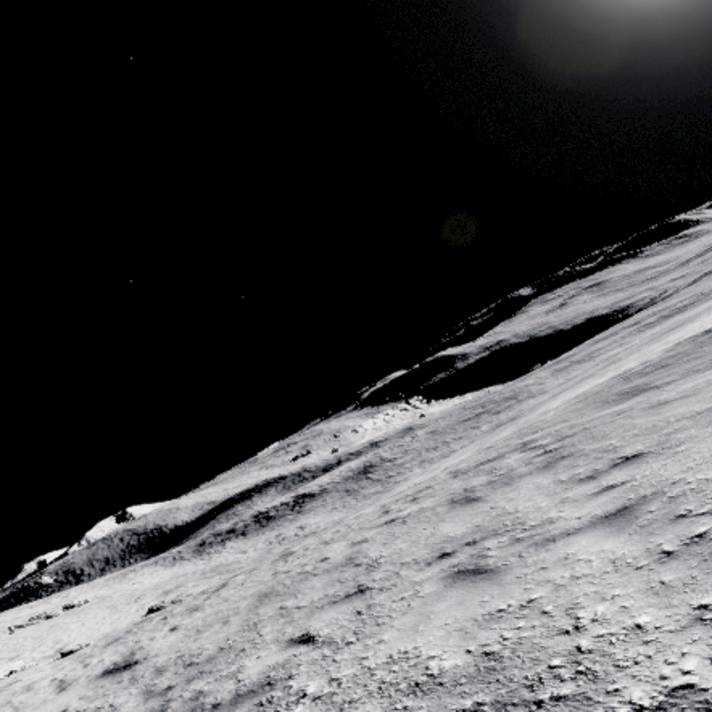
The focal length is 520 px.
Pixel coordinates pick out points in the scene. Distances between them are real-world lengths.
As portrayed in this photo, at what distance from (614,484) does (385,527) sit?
18.7 ft

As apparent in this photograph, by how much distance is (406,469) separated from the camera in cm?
4935

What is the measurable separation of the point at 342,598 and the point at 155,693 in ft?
9.04

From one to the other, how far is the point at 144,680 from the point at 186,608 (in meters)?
6.99

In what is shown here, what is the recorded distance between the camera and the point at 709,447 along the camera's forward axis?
522 cm

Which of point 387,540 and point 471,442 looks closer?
point 387,540

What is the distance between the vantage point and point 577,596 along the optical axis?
3.61 meters

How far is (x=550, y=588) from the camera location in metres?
4.01

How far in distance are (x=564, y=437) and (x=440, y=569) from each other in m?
5.75

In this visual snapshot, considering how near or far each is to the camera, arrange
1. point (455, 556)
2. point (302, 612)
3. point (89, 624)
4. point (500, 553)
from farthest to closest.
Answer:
point (89, 624) → point (302, 612) → point (455, 556) → point (500, 553)

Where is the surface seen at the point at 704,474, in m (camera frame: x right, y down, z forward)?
(3.16, 1.08, 4.41)

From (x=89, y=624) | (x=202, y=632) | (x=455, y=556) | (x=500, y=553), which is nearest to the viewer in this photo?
(x=500, y=553)

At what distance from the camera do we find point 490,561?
18.5ft

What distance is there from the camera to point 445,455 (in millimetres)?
43075

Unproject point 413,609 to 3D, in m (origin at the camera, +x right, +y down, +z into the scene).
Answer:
(0.62, 2.55, 5.36)

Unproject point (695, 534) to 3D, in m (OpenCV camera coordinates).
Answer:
(2.40, 1.26, 3.49)

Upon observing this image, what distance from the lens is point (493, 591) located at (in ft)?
15.2

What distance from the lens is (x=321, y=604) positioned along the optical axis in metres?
7.68

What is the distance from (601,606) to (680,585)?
51cm

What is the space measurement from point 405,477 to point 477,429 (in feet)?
33.1

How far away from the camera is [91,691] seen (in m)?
9.56

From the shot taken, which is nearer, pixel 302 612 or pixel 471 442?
pixel 302 612

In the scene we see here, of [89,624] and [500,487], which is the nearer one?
[500,487]
